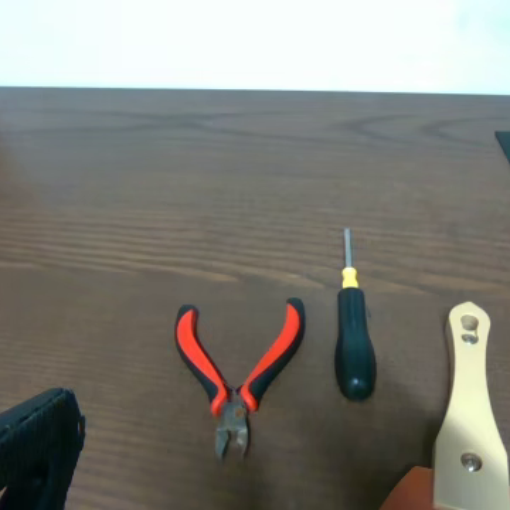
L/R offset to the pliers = Left 0.039 m
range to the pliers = 0.257 m
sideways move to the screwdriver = Right 0.028 m
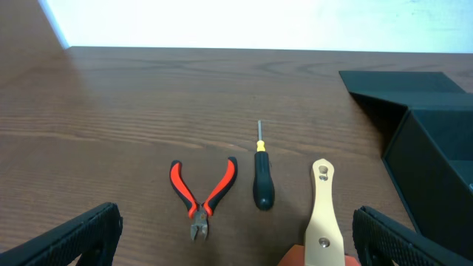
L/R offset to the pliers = Left 0.040 m
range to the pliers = 0.257 m
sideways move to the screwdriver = Right 0.028 m
